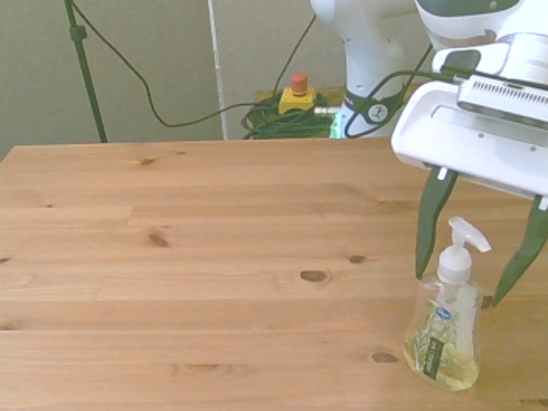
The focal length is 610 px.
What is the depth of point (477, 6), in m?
0.544
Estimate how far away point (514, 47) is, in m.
0.524
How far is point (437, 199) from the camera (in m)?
0.543
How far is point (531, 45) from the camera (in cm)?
51.5
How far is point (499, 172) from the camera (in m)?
0.521
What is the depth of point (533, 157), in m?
0.514
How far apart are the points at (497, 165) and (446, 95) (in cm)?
8.1
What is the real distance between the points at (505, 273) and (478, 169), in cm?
9.1
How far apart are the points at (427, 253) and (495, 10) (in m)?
0.224
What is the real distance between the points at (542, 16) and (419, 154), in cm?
15.6
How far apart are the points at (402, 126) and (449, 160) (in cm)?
5.4
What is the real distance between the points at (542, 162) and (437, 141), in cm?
9.0
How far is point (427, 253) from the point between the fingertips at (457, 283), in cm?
3.5
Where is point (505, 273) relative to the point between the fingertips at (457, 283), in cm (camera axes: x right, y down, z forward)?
3.3, -1.1, -2.3
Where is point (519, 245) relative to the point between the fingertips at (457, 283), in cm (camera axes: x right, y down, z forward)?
4.5, -3.4, -2.2
